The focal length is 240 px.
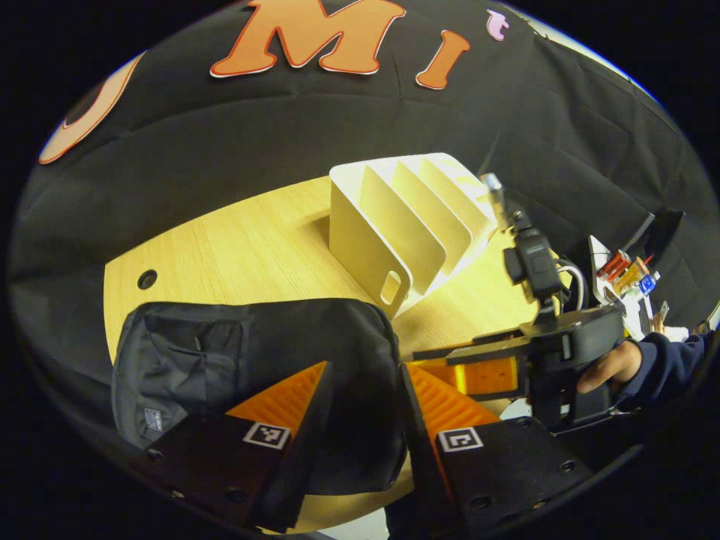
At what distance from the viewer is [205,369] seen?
259 millimetres

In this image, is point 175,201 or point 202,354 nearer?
point 202,354

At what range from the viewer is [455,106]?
0.61 meters

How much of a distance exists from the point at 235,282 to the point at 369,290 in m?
0.26

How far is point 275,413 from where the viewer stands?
0.08m

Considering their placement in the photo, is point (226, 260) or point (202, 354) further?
point (226, 260)

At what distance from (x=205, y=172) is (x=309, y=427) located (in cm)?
57.4

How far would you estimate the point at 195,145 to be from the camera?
13.37 inches

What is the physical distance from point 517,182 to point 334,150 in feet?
3.16

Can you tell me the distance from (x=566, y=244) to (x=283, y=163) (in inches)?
53.51

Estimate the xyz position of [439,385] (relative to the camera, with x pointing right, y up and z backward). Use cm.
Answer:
(4.0, -6.7, -10.6)

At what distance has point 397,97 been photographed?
49.9 cm

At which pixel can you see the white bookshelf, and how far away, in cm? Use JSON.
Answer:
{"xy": [406, 233], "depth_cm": 40.5}

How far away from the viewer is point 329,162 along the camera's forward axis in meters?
0.63

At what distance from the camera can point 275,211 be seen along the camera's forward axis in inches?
22.39

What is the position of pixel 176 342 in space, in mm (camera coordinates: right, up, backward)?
(-281, -122, -271)

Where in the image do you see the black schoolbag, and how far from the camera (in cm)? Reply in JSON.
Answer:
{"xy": [249, 367], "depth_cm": 27.5}

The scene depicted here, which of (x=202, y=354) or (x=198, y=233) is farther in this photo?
(x=198, y=233)

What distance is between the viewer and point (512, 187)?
39.71 inches

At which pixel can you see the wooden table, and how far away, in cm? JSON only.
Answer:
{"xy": [249, 248], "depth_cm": 48.4}
